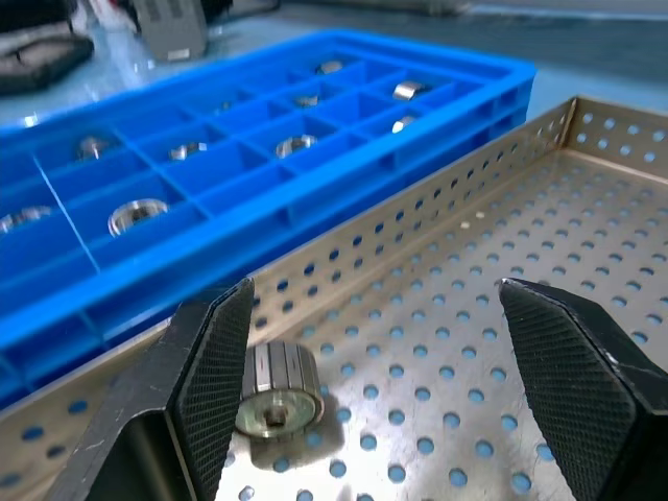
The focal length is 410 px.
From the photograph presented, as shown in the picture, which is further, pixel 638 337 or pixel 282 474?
pixel 638 337

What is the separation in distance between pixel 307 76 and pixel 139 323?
294 millimetres

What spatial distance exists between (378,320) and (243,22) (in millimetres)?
778

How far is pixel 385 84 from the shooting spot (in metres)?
0.336

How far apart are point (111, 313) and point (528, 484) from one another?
0.157 meters

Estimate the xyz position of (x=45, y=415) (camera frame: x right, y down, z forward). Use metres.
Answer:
(-0.093, 0.053, 0.135)

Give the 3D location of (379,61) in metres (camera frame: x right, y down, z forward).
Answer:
(0.046, -0.172, 0.366)

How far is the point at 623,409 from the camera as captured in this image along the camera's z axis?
0.060 meters

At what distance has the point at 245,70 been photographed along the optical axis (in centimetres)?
36.8

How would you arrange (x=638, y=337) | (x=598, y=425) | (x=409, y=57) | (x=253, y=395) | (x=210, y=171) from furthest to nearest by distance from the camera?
1. (x=409, y=57)
2. (x=210, y=171)
3. (x=638, y=337)
4. (x=253, y=395)
5. (x=598, y=425)

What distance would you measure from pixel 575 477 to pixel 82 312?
147mm

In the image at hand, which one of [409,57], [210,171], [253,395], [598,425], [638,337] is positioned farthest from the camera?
[409,57]

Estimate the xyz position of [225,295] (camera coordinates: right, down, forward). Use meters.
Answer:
(-0.021, 0.009, 0.086)

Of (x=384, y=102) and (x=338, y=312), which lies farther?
(x=384, y=102)

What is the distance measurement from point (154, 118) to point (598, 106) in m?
0.327

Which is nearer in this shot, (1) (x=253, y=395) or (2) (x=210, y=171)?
(1) (x=253, y=395)

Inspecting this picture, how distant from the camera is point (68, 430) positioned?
14.6 cm

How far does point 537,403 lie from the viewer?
0.087m

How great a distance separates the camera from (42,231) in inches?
8.74

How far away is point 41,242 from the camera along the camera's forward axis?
222 mm

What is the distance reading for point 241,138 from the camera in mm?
278

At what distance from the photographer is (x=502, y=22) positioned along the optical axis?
585 millimetres

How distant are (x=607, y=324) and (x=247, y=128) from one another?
0.990 feet
